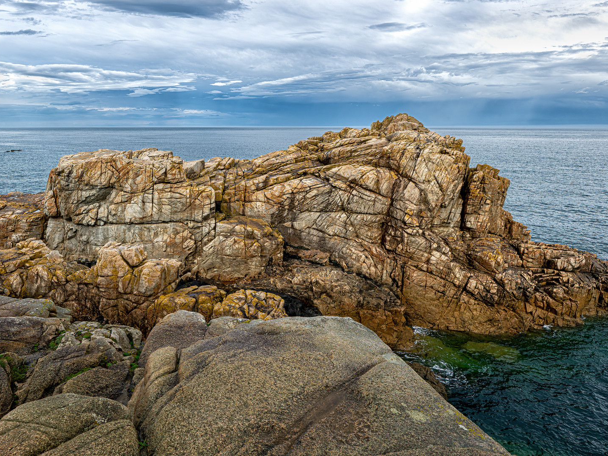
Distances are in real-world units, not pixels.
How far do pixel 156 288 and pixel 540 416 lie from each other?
30038mm

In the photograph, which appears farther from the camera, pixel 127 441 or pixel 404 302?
pixel 404 302

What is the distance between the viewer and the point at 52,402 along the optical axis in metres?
12.2

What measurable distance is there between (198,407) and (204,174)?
36.5 m

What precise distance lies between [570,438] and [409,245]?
1951 cm

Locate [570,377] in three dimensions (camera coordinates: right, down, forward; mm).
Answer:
(20922, 11818, 31368)

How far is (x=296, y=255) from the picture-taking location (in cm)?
4073

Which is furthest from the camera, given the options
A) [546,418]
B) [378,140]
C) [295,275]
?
[378,140]

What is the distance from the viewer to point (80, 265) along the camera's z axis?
112ft

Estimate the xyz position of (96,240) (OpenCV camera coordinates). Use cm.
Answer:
(-2230, 133, 3908)

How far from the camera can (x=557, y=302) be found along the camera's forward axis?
39550 mm

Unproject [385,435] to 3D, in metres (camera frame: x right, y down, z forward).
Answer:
(2.36, 6.09, 11.28)

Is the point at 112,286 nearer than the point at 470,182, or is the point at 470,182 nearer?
the point at 112,286

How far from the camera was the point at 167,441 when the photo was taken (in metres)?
11.1

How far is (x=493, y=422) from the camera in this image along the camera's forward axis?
26.6 m

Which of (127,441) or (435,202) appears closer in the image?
(127,441)

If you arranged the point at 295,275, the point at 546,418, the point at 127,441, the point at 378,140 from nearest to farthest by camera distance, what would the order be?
1. the point at 127,441
2. the point at 546,418
3. the point at 295,275
4. the point at 378,140

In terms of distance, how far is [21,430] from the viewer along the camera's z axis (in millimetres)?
10293

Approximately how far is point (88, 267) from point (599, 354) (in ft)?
156

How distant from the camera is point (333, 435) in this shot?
11.3m

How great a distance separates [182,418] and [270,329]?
22.5 feet

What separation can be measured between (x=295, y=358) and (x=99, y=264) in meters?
24.2

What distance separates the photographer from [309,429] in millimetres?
11478
